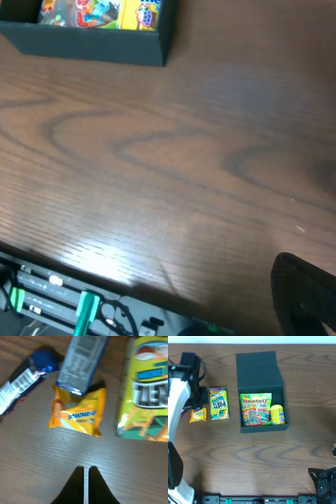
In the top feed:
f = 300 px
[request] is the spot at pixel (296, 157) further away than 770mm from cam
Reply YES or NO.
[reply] NO
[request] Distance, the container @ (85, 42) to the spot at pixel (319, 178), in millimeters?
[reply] 306mm
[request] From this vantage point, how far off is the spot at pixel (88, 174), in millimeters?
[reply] 373mm
